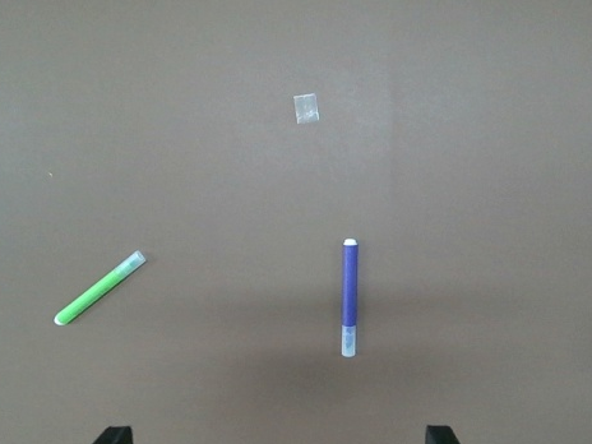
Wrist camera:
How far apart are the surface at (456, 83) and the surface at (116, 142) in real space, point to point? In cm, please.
37.6 cm

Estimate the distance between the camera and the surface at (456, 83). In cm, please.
52.3 cm

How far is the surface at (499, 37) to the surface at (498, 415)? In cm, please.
41.4 cm

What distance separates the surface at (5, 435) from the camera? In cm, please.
61.1 cm

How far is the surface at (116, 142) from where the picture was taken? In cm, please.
56.5 cm

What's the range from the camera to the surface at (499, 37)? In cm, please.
51.5 cm

